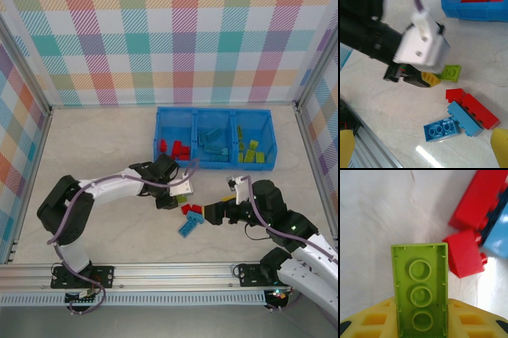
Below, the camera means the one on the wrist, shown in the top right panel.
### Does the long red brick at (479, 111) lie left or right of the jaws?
Right.

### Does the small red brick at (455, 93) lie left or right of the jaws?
Right.

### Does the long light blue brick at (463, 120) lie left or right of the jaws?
Right.

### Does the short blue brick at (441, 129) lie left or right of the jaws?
Right.

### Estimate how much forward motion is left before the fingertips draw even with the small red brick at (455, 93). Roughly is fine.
Approx. 0.15m.

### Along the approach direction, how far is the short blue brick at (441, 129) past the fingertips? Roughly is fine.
Approx. 0.12m.

